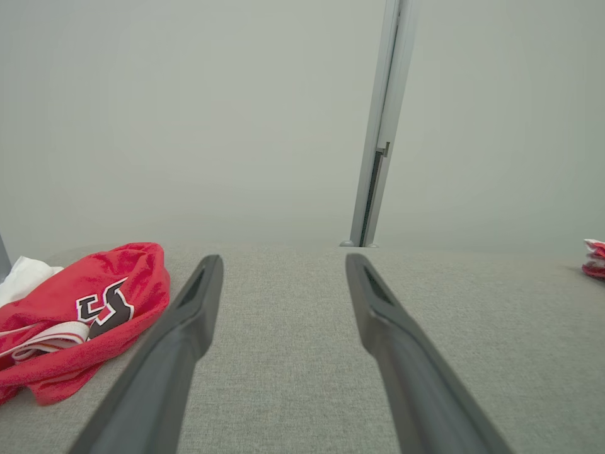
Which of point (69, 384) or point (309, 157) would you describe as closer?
point (69, 384)

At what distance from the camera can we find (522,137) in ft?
2.430

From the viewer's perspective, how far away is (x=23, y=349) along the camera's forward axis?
0.209 metres

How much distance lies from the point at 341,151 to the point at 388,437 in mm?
636

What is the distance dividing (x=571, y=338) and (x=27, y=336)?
1.630 feet

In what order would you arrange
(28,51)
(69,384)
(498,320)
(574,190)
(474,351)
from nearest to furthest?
1. (69,384)
2. (474,351)
3. (498,320)
4. (28,51)
5. (574,190)

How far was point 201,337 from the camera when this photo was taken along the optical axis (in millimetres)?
78

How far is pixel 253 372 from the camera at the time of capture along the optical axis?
245 millimetres

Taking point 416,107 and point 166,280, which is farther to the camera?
point 416,107

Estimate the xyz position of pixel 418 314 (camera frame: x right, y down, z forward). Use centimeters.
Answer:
(12.3, 9.4, 32.9)

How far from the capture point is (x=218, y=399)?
8.71 inches

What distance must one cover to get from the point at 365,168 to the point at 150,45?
543 millimetres

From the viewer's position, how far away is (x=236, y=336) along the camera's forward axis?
28.1cm

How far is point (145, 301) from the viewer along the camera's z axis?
0.890 ft

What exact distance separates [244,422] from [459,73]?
2.520 ft

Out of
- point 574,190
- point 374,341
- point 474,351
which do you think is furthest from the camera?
point 574,190

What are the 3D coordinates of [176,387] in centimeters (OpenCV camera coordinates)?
(-2.8, 3.5, 6.5)

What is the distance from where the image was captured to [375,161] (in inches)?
30.45

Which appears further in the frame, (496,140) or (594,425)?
(496,140)

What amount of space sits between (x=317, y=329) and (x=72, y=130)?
739 millimetres

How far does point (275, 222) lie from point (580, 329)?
0.618 meters

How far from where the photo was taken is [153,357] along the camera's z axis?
0.063m

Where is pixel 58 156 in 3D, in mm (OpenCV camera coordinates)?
(-579, -168, 702)
